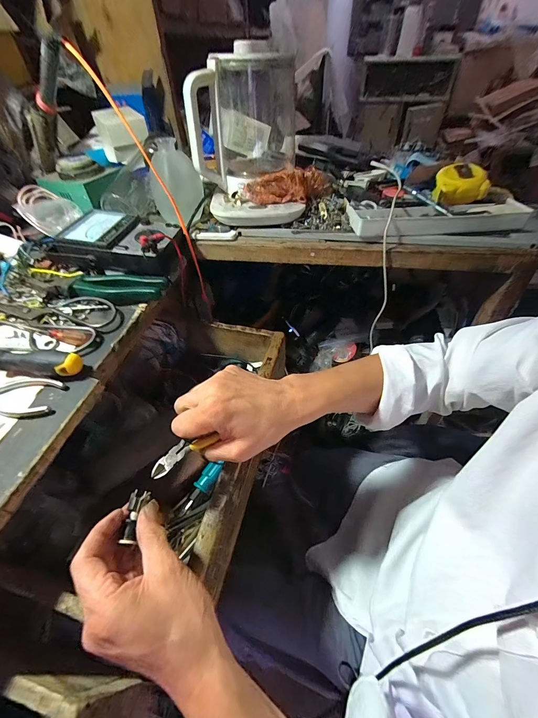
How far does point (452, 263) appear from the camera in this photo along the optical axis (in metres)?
0.474

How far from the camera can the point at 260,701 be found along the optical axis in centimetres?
22.3

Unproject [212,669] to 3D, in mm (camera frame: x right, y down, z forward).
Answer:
(-40, 217, 209)

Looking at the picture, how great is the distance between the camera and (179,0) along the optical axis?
31.42 inches

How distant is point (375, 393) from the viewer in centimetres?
34.4

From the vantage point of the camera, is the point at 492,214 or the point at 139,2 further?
the point at 139,2

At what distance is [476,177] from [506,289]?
0.614 ft

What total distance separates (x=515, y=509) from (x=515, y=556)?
0.036m

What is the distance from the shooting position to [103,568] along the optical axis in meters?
0.226

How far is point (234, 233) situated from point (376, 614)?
59.0 cm

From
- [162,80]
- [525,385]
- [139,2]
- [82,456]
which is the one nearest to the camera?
[525,385]

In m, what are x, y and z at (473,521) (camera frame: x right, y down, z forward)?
(0.201, 0.160, 0.296)

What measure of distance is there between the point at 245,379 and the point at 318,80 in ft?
5.931

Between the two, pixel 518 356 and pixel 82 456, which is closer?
pixel 518 356

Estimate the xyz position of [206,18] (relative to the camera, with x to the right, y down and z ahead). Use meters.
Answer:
(-0.180, -0.984, 0.868)

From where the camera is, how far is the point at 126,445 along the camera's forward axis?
0.447 meters

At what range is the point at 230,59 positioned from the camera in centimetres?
42.9

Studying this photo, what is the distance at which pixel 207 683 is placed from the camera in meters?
0.205

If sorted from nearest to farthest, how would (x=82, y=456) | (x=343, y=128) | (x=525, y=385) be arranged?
(x=525, y=385) → (x=82, y=456) → (x=343, y=128)

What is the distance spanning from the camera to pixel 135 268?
18.54 inches

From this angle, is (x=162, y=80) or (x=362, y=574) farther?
(x=162, y=80)

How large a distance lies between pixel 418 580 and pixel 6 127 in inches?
38.03

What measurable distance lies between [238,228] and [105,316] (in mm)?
268
